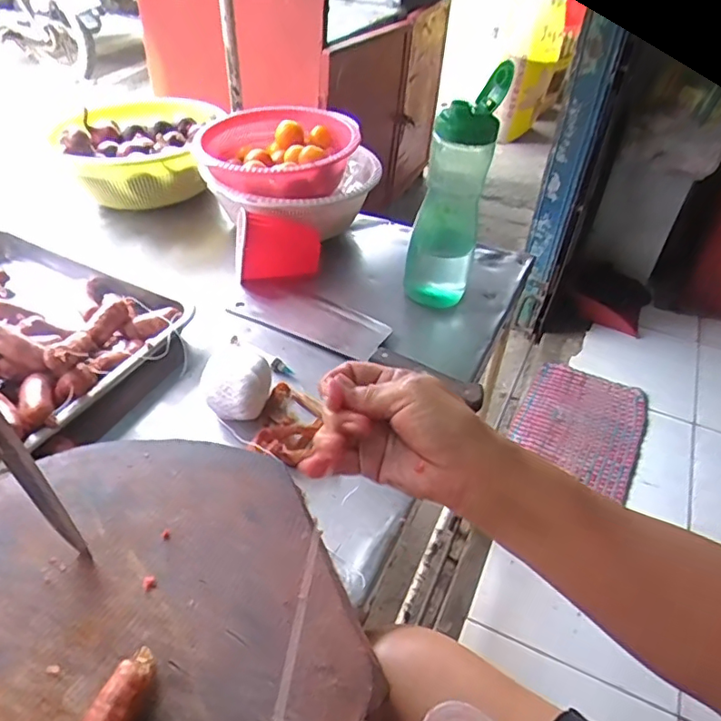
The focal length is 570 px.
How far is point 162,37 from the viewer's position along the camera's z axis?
1.711m

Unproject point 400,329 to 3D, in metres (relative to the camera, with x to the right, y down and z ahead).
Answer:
(0.052, -0.041, 0.754)

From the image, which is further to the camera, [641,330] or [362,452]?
[641,330]

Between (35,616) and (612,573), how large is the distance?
36.6 cm

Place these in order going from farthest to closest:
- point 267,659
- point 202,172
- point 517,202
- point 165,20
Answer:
point 517,202, point 165,20, point 202,172, point 267,659

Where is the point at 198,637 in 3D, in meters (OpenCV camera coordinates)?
(-0.102, 0.175, 0.360)

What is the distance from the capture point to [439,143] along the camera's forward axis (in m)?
0.669

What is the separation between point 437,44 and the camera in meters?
2.174

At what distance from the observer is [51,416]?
0.552 metres

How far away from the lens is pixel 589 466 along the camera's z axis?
56.68 inches

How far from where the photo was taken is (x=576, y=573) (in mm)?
355

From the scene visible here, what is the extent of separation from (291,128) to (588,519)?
0.757 metres

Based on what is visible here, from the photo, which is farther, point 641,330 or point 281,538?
point 641,330

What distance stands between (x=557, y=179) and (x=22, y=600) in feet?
5.441

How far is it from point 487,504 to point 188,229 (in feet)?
2.617

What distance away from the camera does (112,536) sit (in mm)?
413

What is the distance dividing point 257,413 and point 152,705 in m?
0.322

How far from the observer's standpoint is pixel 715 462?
1510 millimetres

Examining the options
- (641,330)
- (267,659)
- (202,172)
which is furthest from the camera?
(641,330)

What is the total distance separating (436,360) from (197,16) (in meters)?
1.394

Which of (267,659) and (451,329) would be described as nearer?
(267,659)

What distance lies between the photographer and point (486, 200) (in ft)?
8.450

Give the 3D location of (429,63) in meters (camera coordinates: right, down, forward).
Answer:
(0.270, -1.157, 2.217)
